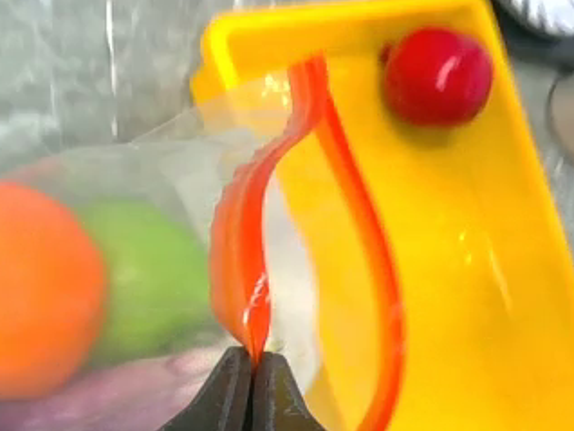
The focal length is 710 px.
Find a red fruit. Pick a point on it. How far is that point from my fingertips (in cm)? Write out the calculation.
Where the fingertips would meet: at (259, 368), depth ≈ 14.9 cm
Red fruit: at (437, 76), depth ≈ 48.3 cm
Forward = object depth − fingertip depth = 48.3 − 14.9 = 33.4 cm
Right of the fingertips ≈ 10.8 cm
Down from the fingertips ≈ -16.0 cm
Distance = √(forward² + right² + down²) = √(33.4² + 10.8² + (-16.0)²) = 38.6 cm
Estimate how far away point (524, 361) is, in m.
0.575
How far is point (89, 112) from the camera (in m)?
0.409
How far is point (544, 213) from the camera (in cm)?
52.8
